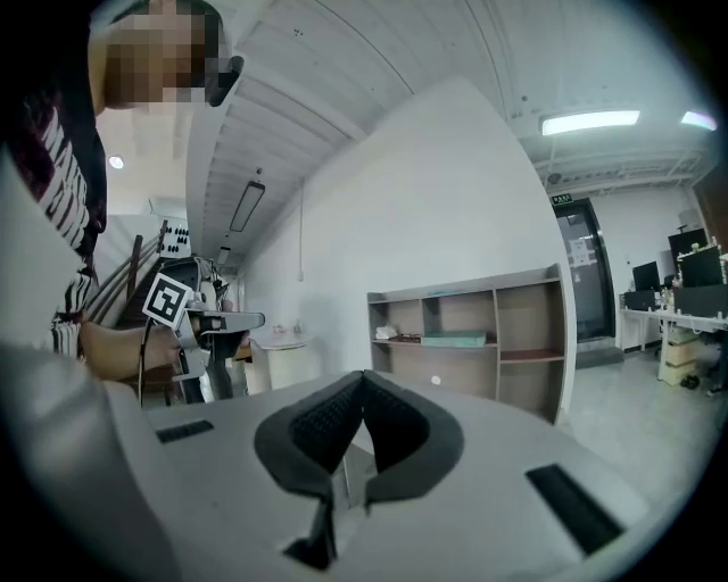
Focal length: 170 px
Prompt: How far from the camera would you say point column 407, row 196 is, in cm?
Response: 95.2 centimeters

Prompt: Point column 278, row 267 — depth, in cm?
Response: 219.7 centimeters

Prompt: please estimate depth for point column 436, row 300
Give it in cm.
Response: 82.5 centimeters

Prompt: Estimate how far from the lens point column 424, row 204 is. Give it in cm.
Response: 88.0 centimeters

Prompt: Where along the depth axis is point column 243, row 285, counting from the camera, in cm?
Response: 379.5 centimeters

